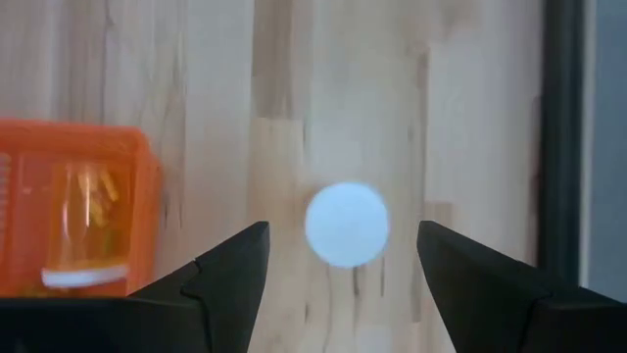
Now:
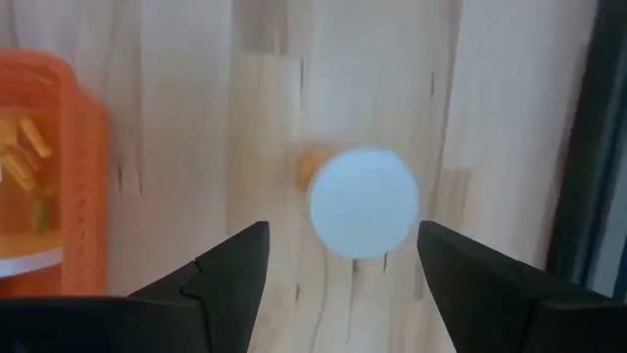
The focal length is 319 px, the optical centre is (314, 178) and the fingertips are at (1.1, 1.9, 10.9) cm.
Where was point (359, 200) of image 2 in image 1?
[344, 220]
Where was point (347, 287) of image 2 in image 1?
[350, 310]
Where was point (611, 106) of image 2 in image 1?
[565, 144]
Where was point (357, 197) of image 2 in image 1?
[342, 218]
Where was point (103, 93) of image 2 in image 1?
[159, 152]
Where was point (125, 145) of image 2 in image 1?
[171, 190]
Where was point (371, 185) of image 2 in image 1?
[352, 209]
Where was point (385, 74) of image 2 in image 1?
[370, 128]
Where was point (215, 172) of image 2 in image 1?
[237, 209]
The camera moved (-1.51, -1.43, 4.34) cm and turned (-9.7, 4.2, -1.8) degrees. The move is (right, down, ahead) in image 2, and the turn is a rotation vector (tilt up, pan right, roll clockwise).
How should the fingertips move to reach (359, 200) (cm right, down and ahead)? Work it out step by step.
Same point in image 1: (344, 220)
Lens distortion: small
Corrected for the turn = (344, 220) rotated by (9.7, -4.2, 1.8) degrees = (320, 166)
Disparity in x = 320 − 359 = -39 px
Pixels from centre = 320 − 314 = 6 px
Depth = (focal length × move right − pixels from centre × move ahead) / disparity = (319 × (-1.51) − 6 × 4.34) / (-39) = (-481.69 − 26.04) / (-39) = -507.73 / (-39) = 13.0 cm
Right of the camera = (x − centre x) × depth / focal length = (359 − 314) × 13.0 / 319 = 1.8 cm
Down from the camera = (y − centre y) × depth / focal length = (200 − 178) × 13.0 / 319 = 0.9 cm
From the fingertips = (right, down, depth) − fingertips = (1.8, 0.9, 13.0) − (1.1, 1.9, 10.9) = (0.7, -1.0, 2.1) cm
Would the fingertips close on that exact spot? no
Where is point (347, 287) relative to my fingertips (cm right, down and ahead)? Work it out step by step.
Same point in image 1: (350, 310)
Lens distortion: small
Corrected for the turn = (350, 310) rotated by (9.7, -4.2, 1.8) degrees = (322, 250)
Disparity in y = 250 − 287 = -37 px
Pixels from centre = 250 − 178 = 72 px
Depth = (focal length × move down − pixels from centre × move ahead) / disparity = (319 × (-1.43) − 72 × 4.34) / (-37) = (-456.17 − 312.48) / (-37) = -768.65 / (-37) = 20.8 cm
Right of the camera = (x − centre x) × depth / focal length = (347 − 314) × 20.8 / 319 = 2.2 cm
Down from the camera = (y − centre y) × depth / focal length = (287 − 178) × 20.8 / 319 = 7.1 cm
From the fingertips = (right, down, depth) − fingertips = (2.2, 7.1, 20.8) − (1.1, 1.9, 10.9) = (1.1, 5.2, 9.9) cm
Would the fingertips close on that exact spot? no
